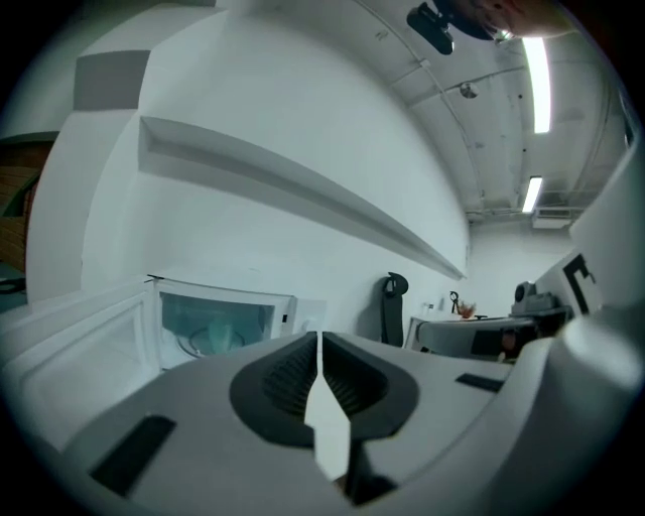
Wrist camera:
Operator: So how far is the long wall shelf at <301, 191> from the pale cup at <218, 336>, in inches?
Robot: 26.3
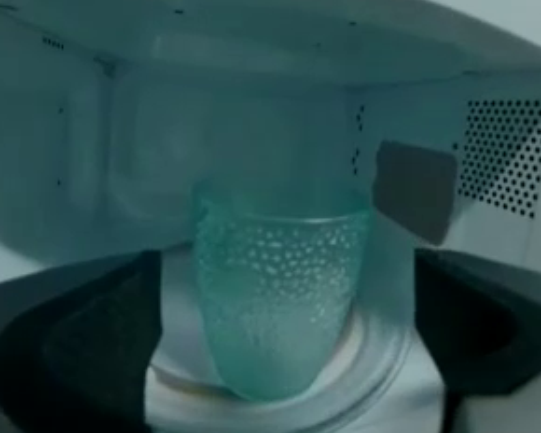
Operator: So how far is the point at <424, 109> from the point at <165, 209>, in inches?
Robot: 11.6
